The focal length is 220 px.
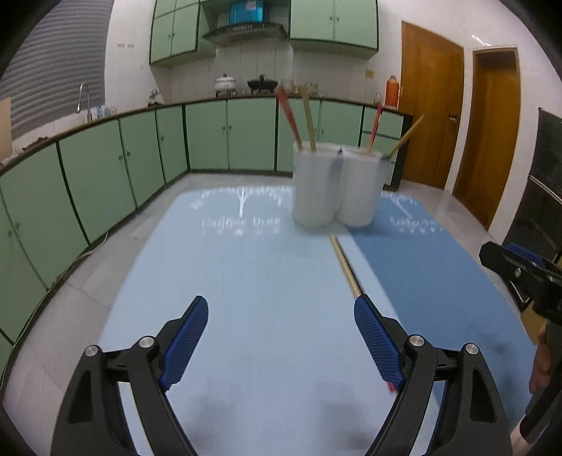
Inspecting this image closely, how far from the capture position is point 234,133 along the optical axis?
1.809 meters

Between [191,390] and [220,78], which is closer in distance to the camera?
[191,390]

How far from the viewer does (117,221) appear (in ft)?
3.898

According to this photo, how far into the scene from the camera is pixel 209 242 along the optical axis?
1.000 ft

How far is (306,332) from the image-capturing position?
19.6 cm

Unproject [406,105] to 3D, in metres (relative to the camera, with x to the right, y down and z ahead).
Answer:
(1.408, -1.491, 1.764)

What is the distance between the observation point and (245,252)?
0.957ft

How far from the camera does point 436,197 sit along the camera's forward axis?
1937mm

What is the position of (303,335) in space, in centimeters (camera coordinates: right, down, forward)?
(2.2, 9.4, 19.3)

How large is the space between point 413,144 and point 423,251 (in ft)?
8.014

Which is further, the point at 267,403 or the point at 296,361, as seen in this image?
the point at 296,361

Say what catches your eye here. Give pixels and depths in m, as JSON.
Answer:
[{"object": "light blue mat", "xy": [246, 281], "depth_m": 0.250}]

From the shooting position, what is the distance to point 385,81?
1.667 m

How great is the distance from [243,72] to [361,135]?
4.889 ft

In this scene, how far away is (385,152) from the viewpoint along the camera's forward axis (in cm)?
167.4

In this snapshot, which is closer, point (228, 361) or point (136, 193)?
point (228, 361)

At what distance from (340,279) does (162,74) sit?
2945 millimetres

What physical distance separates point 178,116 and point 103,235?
130.7 centimetres
